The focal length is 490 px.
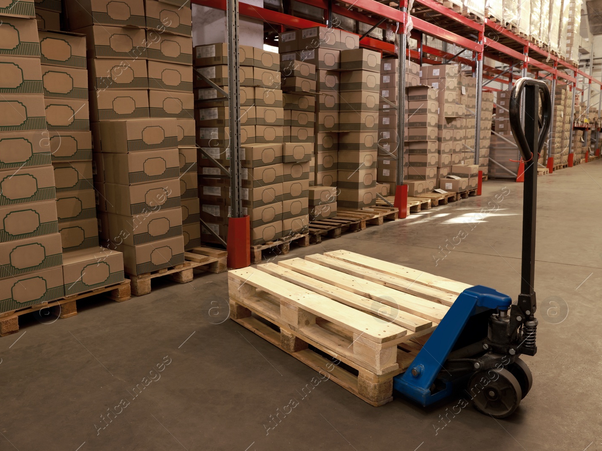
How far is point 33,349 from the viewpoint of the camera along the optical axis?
130 inches

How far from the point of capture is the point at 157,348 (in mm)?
3303

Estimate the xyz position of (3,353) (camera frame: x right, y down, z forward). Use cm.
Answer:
(-197, 85, 324)

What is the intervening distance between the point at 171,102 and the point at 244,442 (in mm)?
3627

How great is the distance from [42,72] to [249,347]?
2.75 metres

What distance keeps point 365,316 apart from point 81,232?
285 centimetres

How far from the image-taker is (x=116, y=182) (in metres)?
4.33

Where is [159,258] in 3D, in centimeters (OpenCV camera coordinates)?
(-129, 30, 449)

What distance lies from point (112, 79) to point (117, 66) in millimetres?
134

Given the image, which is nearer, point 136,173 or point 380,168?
point 136,173

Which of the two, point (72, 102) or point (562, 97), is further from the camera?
point (562, 97)

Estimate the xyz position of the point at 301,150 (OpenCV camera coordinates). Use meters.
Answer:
(0.00, -0.90, 5.86)

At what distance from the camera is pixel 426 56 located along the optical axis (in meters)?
13.5

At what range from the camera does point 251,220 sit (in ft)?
17.7

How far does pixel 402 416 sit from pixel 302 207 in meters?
3.82

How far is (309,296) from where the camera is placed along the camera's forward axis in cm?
317

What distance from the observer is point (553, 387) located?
2783 mm

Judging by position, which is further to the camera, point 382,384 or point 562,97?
point 562,97

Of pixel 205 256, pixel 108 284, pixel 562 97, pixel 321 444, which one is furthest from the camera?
pixel 562 97

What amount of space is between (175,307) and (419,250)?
3.19 meters

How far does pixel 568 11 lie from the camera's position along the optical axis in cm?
1585

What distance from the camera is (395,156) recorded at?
8.61m

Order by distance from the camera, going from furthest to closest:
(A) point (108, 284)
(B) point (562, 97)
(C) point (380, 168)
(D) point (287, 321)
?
(B) point (562, 97) → (C) point (380, 168) → (A) point (108, 284) → (D) point (287, 321)
